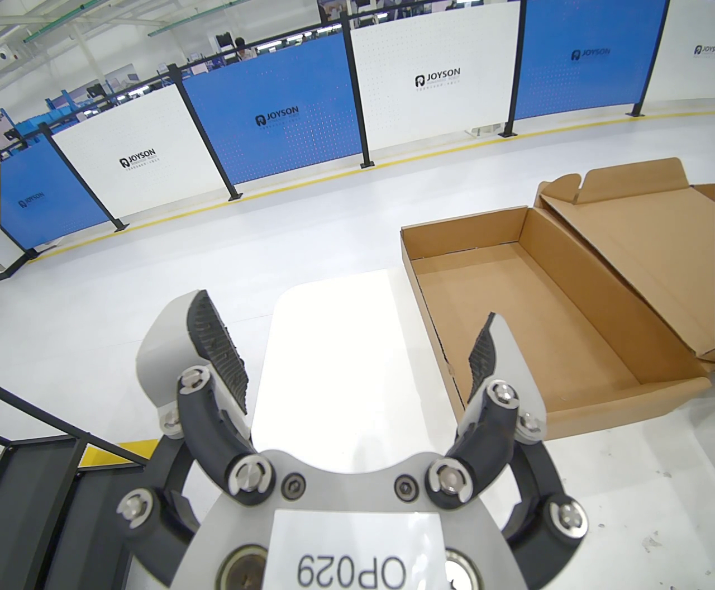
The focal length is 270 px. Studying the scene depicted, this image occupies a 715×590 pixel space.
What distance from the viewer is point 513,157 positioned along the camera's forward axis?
2.094 metres

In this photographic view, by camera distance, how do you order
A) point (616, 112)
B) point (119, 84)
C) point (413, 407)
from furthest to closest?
1. point (119, 84)
2. point (616, 112)
3. point (413, 407)

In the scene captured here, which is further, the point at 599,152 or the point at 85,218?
the point at 85,218

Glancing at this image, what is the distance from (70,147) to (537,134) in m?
4.089

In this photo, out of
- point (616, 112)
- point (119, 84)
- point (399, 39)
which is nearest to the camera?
point (399, 39)

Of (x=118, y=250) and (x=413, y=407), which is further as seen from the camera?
(x=118, y=250)

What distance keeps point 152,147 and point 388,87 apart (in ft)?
6.660

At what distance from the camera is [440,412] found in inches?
11.08

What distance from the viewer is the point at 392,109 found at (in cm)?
220.8

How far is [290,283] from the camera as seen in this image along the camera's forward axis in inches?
61.95

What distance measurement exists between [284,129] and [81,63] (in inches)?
103.92

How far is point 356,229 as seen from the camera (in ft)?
5.893

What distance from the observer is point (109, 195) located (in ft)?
7.765

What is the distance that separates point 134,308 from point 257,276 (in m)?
0.861

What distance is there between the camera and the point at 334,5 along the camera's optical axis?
1918 millimetres

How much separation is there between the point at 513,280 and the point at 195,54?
3.915m

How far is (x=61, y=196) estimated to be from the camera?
7.550 ft

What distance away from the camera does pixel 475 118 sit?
7.556 ft

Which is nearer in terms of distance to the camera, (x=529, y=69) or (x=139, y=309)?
(x=139, y=309)

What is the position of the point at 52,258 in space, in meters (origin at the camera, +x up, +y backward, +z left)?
(0.406, -2.476, 2.929)

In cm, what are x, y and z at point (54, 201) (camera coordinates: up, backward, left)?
(93.1, -232.1, 275.7)

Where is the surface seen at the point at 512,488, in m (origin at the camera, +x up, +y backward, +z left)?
(-0.176, -0.237, -0.157)

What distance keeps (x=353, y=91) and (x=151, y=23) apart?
2.381 meters
